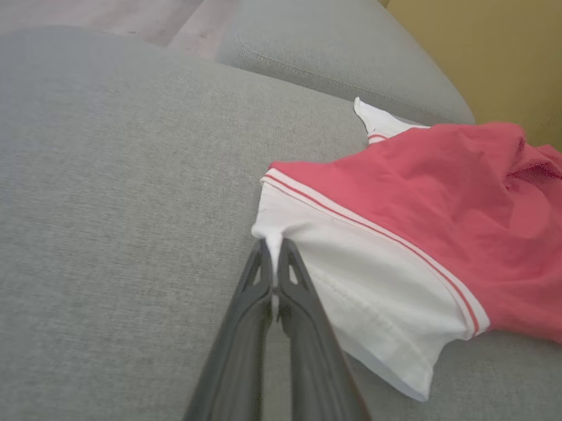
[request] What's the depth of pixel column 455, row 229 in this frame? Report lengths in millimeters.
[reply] 218 mm
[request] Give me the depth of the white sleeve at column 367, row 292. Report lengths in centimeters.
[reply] 13.5 cm
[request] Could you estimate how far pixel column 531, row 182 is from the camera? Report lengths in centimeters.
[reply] 31.7 cm
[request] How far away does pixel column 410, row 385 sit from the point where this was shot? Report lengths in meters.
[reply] 0.132 m
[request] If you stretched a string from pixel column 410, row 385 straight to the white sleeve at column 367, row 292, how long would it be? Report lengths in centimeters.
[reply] 4.9 cm
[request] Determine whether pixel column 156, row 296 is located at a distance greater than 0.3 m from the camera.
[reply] Nope
